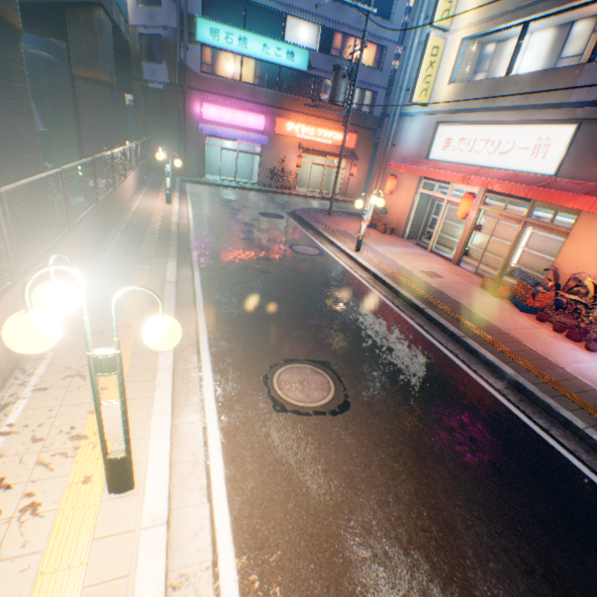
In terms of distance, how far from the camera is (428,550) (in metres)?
3.27

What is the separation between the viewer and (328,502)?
358 centimetres

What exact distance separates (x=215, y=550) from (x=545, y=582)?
11.0 feet

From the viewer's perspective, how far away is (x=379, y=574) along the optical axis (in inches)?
119

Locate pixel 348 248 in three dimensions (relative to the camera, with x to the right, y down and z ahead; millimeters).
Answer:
(2090, -2079, 13082)

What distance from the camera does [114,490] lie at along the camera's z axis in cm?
310

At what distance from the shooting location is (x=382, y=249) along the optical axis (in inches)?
540

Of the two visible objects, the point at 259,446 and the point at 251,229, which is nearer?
the point at 259,446

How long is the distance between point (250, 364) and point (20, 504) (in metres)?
3.25

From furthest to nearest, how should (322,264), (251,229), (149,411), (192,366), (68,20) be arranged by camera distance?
(68,20), (251,229), (322,264), (192,366), (149,411)

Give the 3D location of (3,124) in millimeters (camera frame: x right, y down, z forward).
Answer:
(-6610, -3902, 7242)

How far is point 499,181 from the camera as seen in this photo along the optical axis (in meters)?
10.3

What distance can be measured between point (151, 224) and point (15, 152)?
4.18 meters

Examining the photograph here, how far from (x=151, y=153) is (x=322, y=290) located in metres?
20.6

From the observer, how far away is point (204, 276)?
8678 millimetres

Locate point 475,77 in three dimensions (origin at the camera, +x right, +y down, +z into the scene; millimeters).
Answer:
(7565, -9412, 13517)

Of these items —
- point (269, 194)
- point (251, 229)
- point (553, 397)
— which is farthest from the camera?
point (269, 194)

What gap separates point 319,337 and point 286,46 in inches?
960

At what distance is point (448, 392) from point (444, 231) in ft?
41.2

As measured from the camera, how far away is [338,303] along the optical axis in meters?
8.49

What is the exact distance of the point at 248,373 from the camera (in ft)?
17.6

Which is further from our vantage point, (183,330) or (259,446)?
(183,330)

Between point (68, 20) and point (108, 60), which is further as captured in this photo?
point (108, 60)
